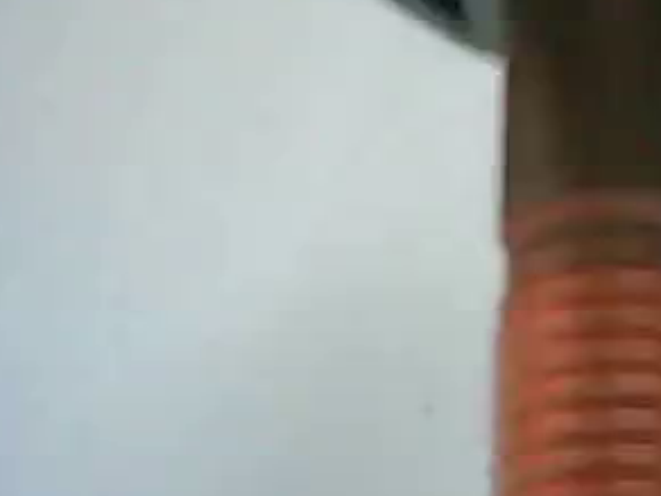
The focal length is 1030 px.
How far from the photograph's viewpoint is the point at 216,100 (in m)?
0.15

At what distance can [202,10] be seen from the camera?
0.483 ft

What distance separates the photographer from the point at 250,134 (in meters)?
0.16

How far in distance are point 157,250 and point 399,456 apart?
61 mm

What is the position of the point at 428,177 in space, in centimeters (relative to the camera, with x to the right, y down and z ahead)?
(1.6, -1.1, 16.3)

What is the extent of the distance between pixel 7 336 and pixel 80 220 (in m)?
0.03

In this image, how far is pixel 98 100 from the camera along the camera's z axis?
15.3cm

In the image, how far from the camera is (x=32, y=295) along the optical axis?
0.17 meters

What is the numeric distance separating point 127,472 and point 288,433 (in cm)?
3.0

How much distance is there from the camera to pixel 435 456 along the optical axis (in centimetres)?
19.1

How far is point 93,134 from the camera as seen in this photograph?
6.12 inches

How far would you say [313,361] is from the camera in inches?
7.03

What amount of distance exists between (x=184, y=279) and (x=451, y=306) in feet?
0.15

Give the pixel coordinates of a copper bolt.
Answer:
(607, 442)

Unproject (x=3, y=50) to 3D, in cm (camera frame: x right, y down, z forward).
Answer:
(-4.7, -2.8, 14.8)
